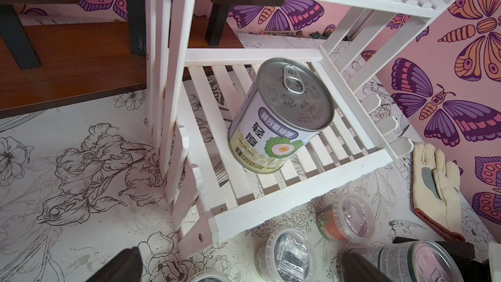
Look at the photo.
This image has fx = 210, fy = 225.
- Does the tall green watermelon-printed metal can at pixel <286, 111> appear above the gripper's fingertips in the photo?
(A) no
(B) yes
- (B) yes
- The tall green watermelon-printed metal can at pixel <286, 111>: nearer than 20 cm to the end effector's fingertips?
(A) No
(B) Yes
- (B) Yes
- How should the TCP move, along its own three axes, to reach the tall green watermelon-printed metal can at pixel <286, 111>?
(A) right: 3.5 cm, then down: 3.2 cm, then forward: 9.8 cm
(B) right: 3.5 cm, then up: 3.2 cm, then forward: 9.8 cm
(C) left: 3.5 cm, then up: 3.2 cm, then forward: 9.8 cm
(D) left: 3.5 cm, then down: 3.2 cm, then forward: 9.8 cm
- (B) right: 3.5 cm, then up: 3.2 cm, then forward: 9.8 cm
